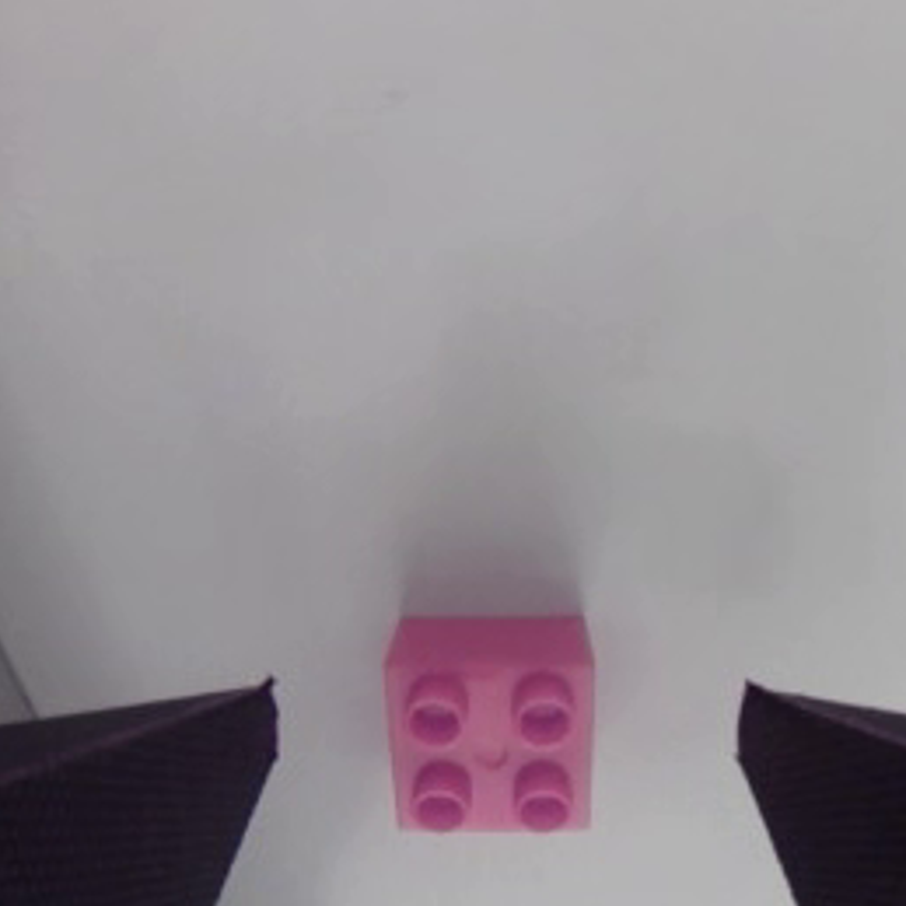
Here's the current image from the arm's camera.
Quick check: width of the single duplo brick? about 31 millimetres
